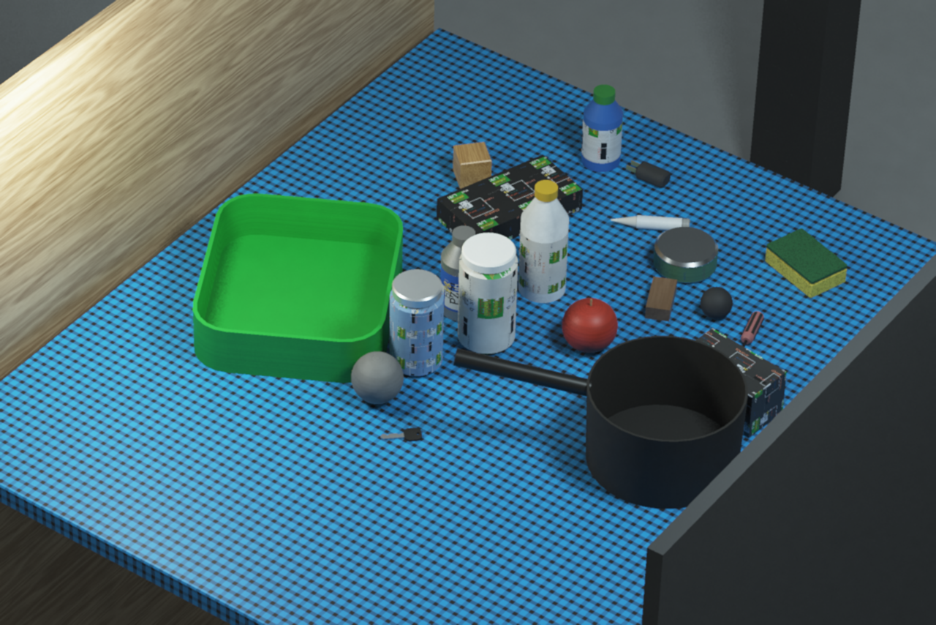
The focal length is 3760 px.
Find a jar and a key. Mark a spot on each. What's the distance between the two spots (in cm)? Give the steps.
Jar: pixel (417, 322), depth ≈ 478.1 cm
Key: pixel (406, 435), depth ≈ 475.6 cm
Offset in the image plane ≈ 14.3 cm
Depth offset = 478.1 - 475.6 = 2.5 cm
Distance = √(offset in the image plane² + depth offset²) = √(14.3² + 2.5²) = 14.5 cm
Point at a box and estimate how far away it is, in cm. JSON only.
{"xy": [505, 198], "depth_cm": 507.5}
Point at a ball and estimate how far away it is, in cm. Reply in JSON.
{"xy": [716, 303], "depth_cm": 491.9}
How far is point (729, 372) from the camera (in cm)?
471.9
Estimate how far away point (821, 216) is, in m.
5.118
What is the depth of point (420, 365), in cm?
482.8
